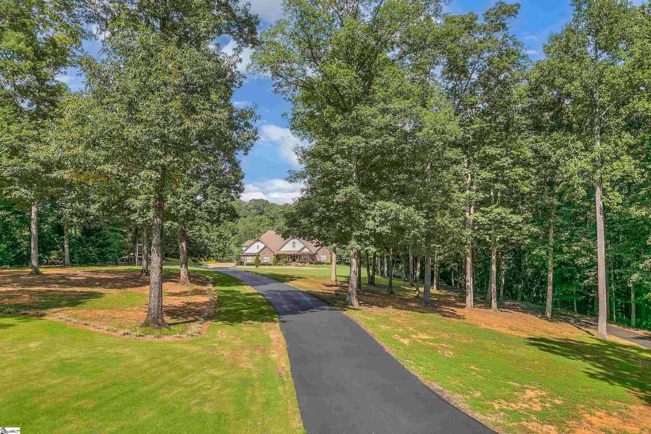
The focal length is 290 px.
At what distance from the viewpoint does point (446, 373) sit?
9062mm

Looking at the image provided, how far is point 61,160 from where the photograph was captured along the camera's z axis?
10.9 meters

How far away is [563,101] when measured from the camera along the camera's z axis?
64.0ft

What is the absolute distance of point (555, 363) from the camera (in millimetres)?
11312

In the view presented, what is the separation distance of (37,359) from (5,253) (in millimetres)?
34462

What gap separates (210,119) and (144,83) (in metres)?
2.46

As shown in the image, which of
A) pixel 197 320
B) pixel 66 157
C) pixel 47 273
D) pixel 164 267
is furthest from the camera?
pixel 164 267

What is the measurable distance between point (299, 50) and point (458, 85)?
42.1 feet

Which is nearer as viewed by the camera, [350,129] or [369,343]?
[369,343]

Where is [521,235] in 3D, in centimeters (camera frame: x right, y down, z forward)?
(1540, 143, 2266)

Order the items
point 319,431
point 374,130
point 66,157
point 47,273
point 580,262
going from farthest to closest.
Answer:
point 47,273, point 580,262, point 374,130, point 66,157, point 319,431

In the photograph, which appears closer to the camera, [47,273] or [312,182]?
[312,182]

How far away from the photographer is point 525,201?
78.2 feet

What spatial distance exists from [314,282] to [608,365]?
21.7m

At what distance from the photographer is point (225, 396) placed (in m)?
6.87

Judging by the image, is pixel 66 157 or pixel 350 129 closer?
pixel 66 157

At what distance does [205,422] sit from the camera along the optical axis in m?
5.83

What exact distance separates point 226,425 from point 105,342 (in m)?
6.42

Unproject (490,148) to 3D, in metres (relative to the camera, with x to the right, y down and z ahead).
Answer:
(11.93, -4.95, 20.83)

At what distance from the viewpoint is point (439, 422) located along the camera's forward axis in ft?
20.9

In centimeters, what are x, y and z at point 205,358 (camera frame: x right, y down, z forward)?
(-371, 438, 891)

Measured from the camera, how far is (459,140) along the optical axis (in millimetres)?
22078

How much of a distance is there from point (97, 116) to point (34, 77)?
11498mm
